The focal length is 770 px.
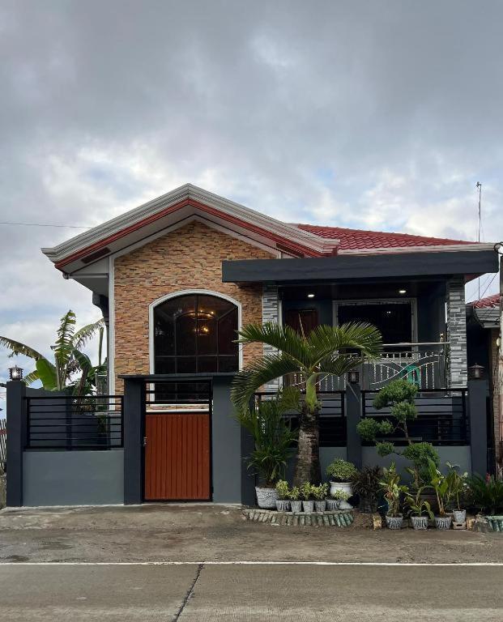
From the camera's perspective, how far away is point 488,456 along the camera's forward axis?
16078mm

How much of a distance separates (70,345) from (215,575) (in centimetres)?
1441

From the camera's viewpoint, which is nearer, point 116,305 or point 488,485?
point 488,485

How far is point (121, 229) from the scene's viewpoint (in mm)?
17094

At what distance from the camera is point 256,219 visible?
1697 centimetres

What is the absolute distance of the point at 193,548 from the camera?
1145cm

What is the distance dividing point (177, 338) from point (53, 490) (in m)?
4.43

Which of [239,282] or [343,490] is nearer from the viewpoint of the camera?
[343,490]

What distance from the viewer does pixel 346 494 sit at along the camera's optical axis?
44.5ft

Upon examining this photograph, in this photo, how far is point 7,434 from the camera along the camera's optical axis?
50.6 feet

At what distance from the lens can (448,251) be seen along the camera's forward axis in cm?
1736

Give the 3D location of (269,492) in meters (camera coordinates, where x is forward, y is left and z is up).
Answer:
(13.95, -0.32, -3.29)

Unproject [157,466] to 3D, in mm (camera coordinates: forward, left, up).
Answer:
(15289, 1869, -3102)

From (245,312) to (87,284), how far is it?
4.53 meters

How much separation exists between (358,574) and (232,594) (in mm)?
1878

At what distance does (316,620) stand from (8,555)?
5842mm

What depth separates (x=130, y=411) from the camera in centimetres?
1518

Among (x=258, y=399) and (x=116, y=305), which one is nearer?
(x=258, y=399)

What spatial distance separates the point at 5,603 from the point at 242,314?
10.1 metres

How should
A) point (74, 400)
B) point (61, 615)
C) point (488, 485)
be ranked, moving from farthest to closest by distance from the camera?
point (74, 400) > point (488, 485) > point (61, 615)

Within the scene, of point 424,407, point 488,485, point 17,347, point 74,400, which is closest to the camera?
point 488,485

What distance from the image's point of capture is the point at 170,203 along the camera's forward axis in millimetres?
17094

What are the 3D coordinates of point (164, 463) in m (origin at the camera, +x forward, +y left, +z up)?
(15.27, 1.74, -3.03)
